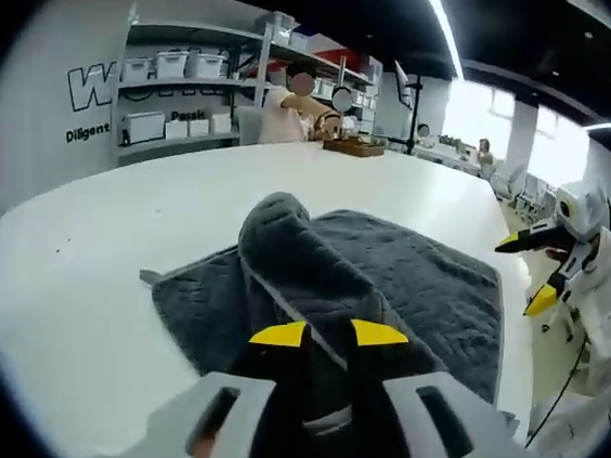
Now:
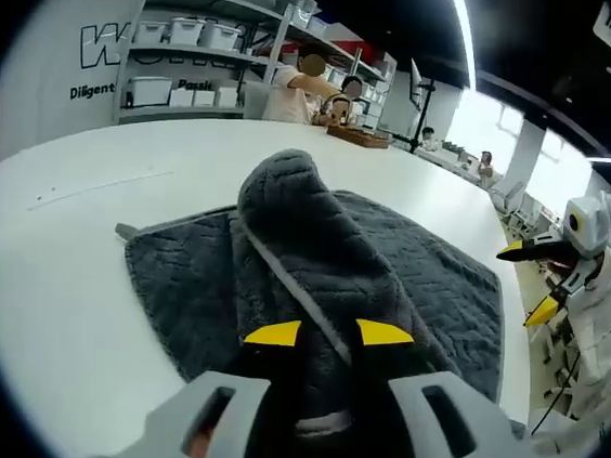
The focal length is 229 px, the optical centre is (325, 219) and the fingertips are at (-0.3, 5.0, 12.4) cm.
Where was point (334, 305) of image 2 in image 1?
[326, 324]
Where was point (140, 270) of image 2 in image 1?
[168, 310]
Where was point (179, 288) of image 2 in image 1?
[203, 322]
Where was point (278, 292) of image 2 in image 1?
[281, 317]
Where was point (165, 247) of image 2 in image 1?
[187, 288]
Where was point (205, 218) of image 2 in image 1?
[218, 257]
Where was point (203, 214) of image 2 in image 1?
[216, 254]
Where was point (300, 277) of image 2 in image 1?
[295, 304]
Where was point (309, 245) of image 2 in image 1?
[300, 276]
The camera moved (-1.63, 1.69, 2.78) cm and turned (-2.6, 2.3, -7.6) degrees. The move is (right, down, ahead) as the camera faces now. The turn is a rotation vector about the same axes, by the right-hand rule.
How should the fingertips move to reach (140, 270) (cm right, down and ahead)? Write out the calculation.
Same point in image 1: (168, 310)
Lens distortion: too large to triangulate
Depth by eye ~ 13.1 cm
Right of the camera ~ -14.4 cm
Down from the camera ~ 3.9 cm
From the fingertips = (right, down, depth) - fingertips = (-14.4, 3.9, 13.1) - (-0.3, 5.0, 12.4) = (-14.1, -1.1, 0.7) cm
Between the fingers? no
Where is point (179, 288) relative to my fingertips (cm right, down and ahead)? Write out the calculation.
Same point in image 1: (203, 322)
Lens distortion: too large to triangulate
Depth by eye ~ 13.2 cm
Right of the camera ~ -10.3 cm
Down from the camera ~ 4.9 cm
From the fingertips = (right, down, depth) - fingertips = (-10.3, 4.9, 13.2) - (-0.3, 5.0, 12.4) = (-10.0, -0.1, 0.8) cm
Between the fingers? no
